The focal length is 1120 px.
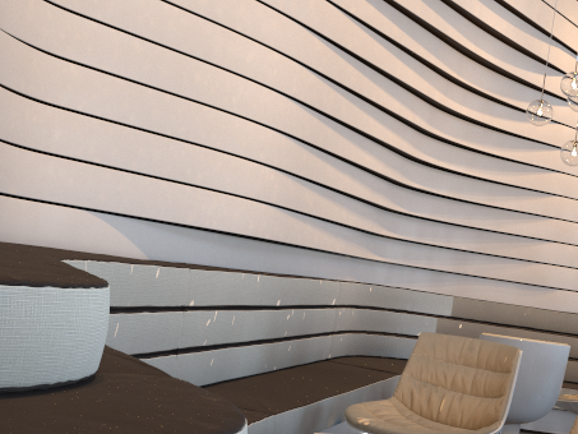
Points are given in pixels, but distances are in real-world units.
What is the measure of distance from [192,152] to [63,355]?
3.21 metres

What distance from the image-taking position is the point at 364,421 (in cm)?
469

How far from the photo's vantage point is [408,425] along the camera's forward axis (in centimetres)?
484

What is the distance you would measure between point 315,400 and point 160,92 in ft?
5.17

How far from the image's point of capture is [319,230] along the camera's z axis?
6.61 metres

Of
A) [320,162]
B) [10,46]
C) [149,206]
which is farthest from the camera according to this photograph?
[320,162]

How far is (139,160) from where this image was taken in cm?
476

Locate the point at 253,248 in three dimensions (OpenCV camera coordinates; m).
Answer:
(-0.18, 0.17, 5.98)

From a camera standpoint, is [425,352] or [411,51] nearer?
[425,352]

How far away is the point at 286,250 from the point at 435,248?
226 centimetres

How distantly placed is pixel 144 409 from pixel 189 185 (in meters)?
3.53

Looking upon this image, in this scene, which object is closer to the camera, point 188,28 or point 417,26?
point 188,28

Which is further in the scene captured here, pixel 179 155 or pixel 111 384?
pixel 179 155

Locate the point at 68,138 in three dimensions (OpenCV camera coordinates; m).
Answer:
(-0.83, -0.29, 4.43)

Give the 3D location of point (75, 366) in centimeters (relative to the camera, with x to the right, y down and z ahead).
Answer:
(-35, 25, 191)

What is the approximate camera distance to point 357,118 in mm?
6529

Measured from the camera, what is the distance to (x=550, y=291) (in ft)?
28.4

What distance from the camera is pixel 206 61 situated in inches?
201

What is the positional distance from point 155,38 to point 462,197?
3981 millimetres

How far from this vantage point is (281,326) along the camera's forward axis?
6.17 m

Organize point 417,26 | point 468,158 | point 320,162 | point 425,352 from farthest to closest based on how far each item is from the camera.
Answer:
point 468,158
point 417,26
point 320,162
point 425,352

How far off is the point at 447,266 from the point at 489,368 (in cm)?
351

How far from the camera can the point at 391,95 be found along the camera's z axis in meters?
6.85
